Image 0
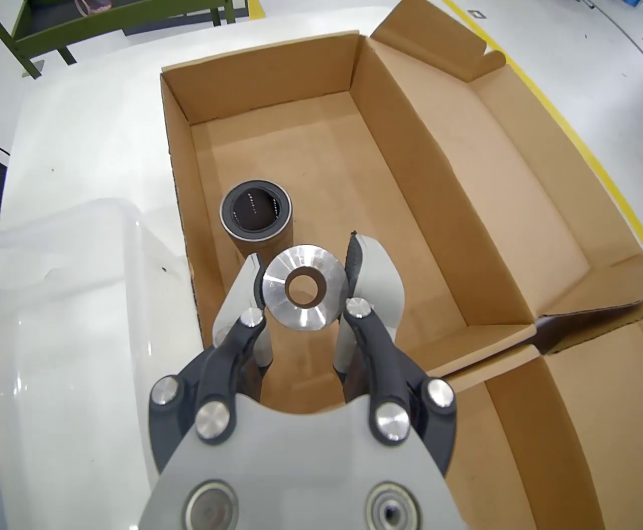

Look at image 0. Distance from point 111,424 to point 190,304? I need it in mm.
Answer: 114
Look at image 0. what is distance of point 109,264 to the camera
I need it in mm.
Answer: 226
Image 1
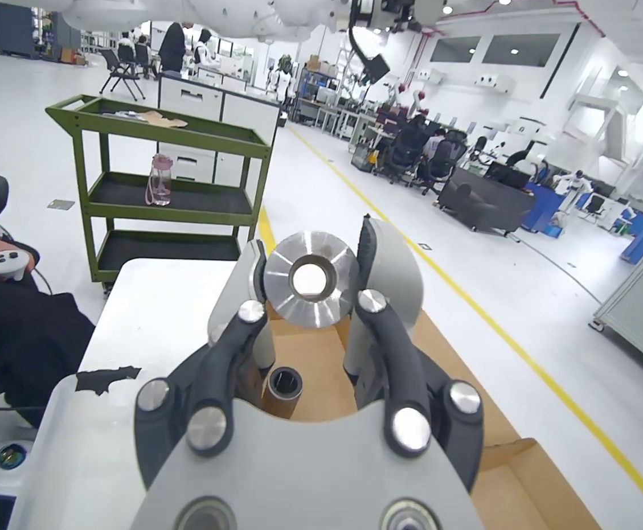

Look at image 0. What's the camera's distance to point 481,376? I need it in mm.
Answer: 140
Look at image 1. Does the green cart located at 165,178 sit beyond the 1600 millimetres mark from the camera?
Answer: nope
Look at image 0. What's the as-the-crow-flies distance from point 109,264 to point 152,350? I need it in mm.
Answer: 96
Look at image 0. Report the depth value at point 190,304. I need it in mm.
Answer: 215
